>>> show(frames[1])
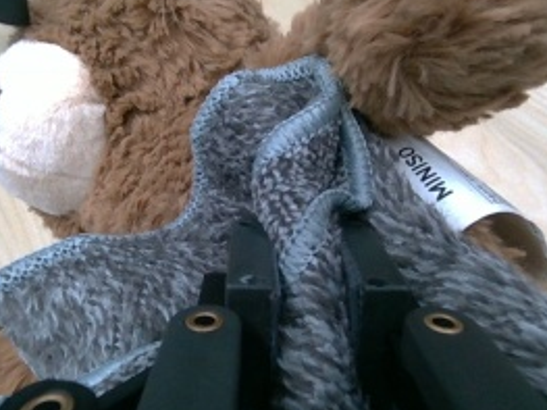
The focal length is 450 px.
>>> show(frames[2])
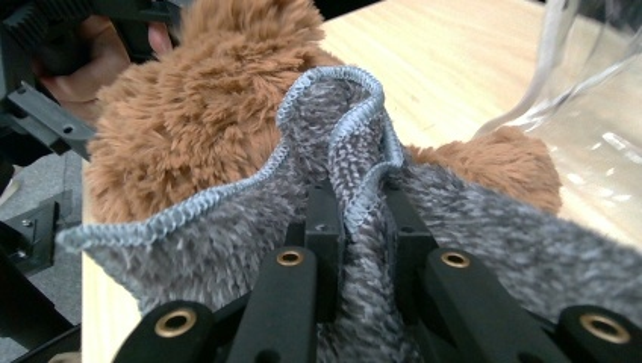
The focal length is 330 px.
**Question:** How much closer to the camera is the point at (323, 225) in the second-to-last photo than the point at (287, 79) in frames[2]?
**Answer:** 2.7 in

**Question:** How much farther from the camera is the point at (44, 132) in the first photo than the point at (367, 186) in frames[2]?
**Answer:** 2.8 in

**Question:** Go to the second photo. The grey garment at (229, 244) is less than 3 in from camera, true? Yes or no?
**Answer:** no

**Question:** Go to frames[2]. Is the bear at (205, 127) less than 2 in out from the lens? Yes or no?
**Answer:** no

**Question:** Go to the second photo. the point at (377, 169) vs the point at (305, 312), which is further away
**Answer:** the point at (377, 169)

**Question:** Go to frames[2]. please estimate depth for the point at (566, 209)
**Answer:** ~9.5 in

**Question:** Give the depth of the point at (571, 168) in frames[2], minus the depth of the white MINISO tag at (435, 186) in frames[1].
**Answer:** 5.9 in

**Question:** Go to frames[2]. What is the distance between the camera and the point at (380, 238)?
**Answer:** ~3.4 in

